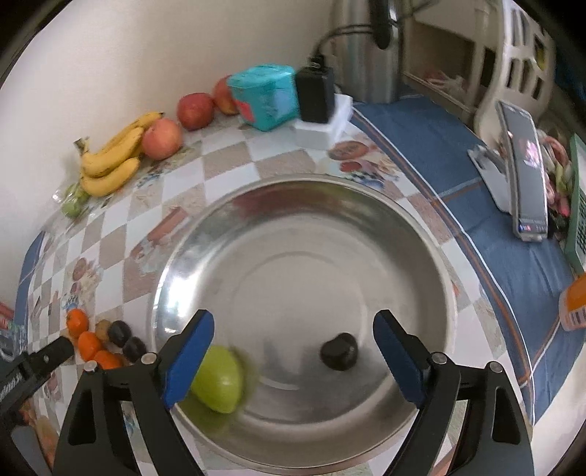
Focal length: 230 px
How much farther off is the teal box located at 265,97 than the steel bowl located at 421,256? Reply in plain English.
The distance from the camera to the teal box located at 265,97 exceeds that to the steel bowl located at 421,256 by 9.4 centimeters.
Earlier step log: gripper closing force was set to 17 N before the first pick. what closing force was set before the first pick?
17 N
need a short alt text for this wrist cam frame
Gripper above a bowl on a checkered cloth
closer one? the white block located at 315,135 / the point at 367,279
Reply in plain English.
In the comparison between the white block located at 315,135 and the point at 367,279, the closer to the camera is the point at 367,279.
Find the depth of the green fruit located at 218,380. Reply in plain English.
The green fruit located at 218,380 is at a depth of 12.6 centimeters.
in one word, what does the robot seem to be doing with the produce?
sorting
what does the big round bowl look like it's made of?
shiny metal
